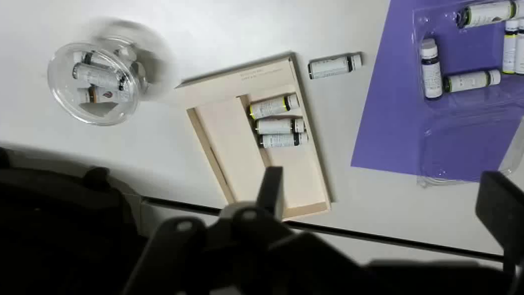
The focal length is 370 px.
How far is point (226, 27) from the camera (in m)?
0.53
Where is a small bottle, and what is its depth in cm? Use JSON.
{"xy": [484, 13], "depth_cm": 48.7}
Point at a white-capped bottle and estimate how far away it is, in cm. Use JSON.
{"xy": [431, 66], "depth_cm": 51.0}
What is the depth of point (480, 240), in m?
0.73
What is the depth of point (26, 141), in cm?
62.4
